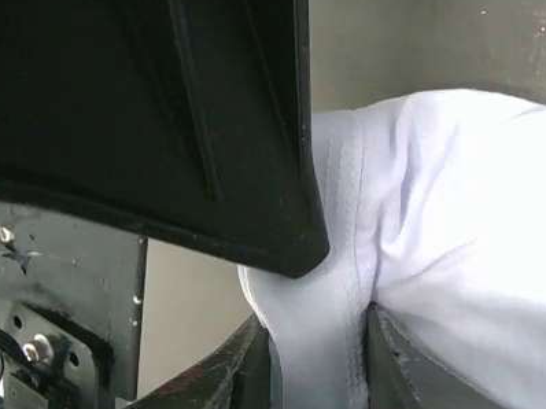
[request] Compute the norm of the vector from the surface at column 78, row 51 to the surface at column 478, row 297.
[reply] Best guess: 9.5 cm.
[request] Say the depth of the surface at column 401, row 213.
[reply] 12.9 cm from the camera.
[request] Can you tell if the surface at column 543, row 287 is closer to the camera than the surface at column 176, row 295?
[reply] yes
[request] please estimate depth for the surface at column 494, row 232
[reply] Looks like 11.8 cm.
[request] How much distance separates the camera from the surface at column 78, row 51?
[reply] 8.3 cm.
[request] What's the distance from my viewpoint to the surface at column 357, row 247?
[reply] 13.4 cm, roughly.
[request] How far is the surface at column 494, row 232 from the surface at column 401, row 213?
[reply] Looks like 2.3 cm.
